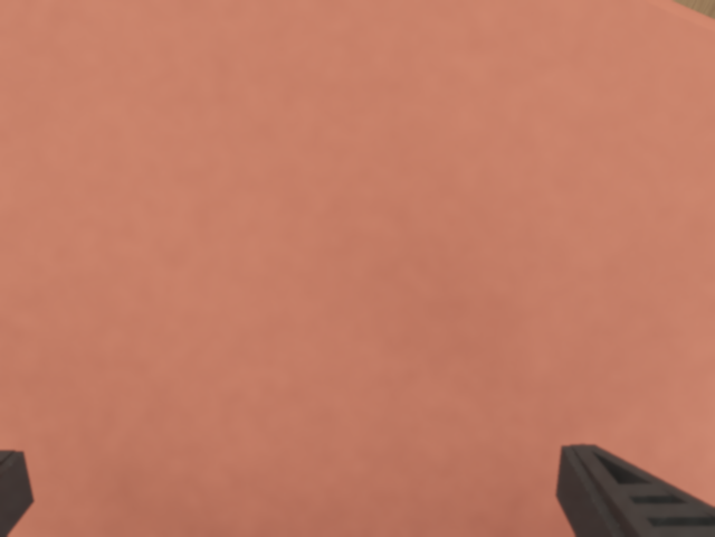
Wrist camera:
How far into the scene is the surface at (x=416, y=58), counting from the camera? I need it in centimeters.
8.4
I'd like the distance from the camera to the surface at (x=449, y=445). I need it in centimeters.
10.3
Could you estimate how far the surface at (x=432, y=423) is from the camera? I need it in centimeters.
10.2
